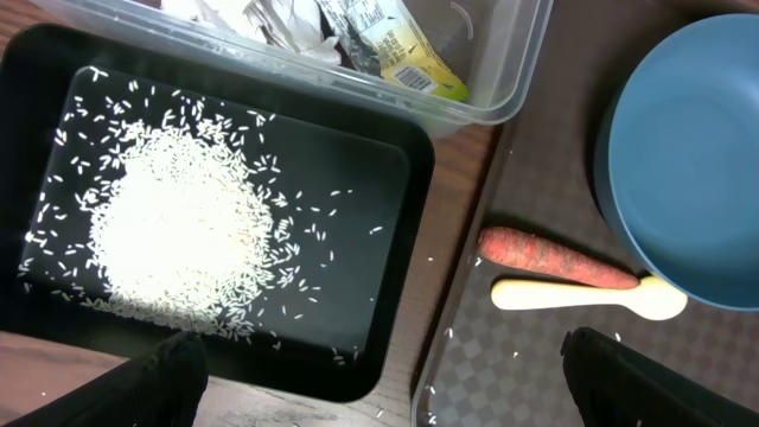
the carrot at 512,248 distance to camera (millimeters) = 269
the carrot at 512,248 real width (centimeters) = 2.1
